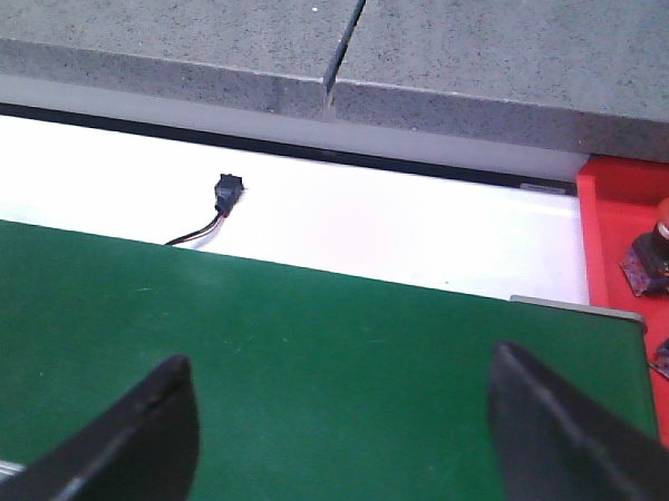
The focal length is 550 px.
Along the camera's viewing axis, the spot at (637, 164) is 0.438 m out.
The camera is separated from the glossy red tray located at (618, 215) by 0.465 m.
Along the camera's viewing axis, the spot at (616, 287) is 0.416 m out.
